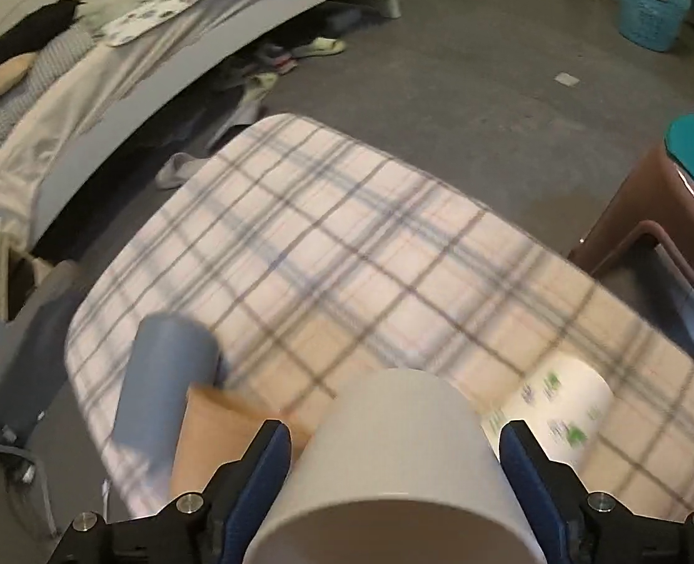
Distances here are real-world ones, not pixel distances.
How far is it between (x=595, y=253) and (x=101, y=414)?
2.367 feet

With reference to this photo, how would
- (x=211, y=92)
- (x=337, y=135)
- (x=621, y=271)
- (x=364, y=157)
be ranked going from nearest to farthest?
(x=364, y=157) → (x=337, y=135) → (x=621, y=271) → (x=211, y=92)

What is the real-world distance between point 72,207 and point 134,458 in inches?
63.40

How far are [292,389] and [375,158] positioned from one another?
0.222 metres

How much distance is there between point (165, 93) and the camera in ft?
3.750

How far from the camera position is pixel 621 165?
0.857 m

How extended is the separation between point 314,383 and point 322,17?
192.9cm

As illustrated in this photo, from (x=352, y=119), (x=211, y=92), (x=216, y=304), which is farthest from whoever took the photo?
(x=211, y=92)

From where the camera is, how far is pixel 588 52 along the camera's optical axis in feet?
3.750

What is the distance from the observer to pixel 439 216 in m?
0.302

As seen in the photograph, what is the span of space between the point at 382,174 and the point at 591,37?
5.511 feet

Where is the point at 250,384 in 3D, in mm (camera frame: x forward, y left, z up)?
(281, 75, -76)

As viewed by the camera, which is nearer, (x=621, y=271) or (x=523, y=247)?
(x=523, y=247)

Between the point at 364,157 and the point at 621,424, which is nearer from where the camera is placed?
the point at 621,424

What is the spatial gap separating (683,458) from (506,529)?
233 millimetres

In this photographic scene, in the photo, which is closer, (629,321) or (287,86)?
(629,321)

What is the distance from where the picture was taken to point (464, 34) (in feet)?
4.403

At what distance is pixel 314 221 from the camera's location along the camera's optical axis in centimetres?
33.6

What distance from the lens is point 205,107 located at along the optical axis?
4.922 ft

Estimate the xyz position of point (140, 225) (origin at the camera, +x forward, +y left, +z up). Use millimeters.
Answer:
(1254, 753, 223)

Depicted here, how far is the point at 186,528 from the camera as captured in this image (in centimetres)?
6.0

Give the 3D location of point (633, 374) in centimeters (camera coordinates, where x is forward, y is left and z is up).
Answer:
(20.2, -19.3, -5.8)

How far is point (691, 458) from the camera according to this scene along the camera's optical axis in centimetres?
15.9
